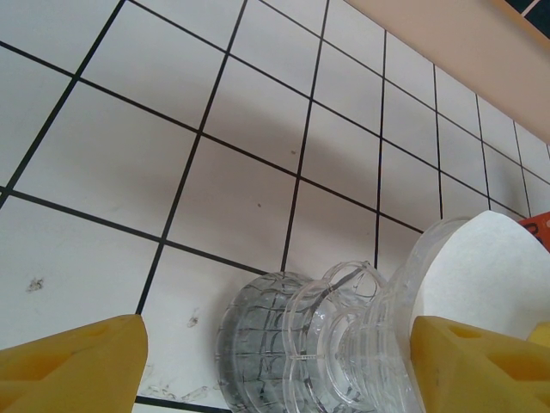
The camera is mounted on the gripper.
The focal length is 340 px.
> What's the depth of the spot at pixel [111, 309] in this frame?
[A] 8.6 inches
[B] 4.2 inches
A
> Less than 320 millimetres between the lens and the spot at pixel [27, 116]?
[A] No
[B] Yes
B
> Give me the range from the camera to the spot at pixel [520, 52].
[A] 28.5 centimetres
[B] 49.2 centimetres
B
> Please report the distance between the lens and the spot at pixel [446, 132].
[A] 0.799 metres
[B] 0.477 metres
B
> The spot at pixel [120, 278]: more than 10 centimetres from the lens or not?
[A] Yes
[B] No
A
